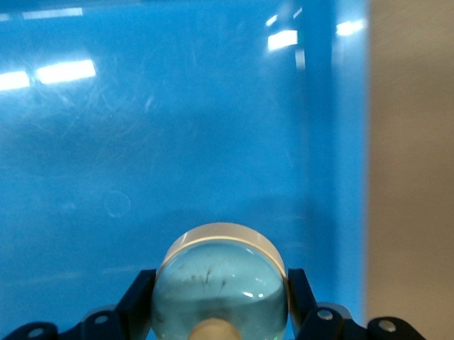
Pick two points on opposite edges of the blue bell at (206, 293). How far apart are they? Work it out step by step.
Real size: about 5.7 cm
Edges: (153, 293), (289, 293)
Size in the image = 289 - 153 = 136 px
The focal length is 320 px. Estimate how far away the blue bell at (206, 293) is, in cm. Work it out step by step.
Distance = focal length * real size / size in the image = 320 * 5.7 / 136 = 13.4 cm
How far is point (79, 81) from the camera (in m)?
0.172
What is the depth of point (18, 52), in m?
0.168
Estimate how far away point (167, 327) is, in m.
0.127
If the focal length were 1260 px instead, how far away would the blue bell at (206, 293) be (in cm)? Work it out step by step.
Distance = focal length * real size / size in the image = 1260 * 5.7 / 136 = 52.8 cm
